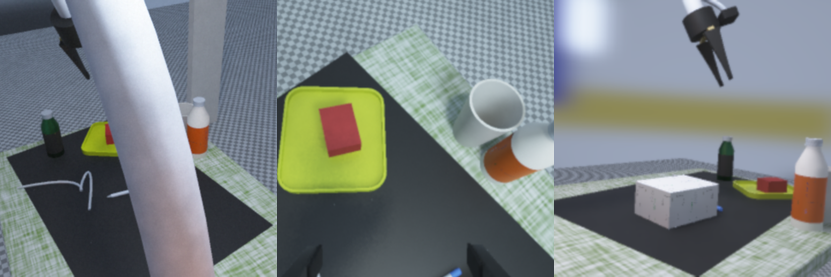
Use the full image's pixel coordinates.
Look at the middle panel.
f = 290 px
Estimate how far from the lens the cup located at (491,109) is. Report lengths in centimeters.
45.6 centimeters from the camera.
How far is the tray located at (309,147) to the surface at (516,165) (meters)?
It comes to 0.289 meters.
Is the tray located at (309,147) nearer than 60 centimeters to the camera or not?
yes
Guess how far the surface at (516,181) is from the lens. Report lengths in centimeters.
Estimated at 47.8 centimeters.
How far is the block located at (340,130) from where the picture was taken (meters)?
It's 0.405 meters away.
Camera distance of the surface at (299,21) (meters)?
1.410 meters.
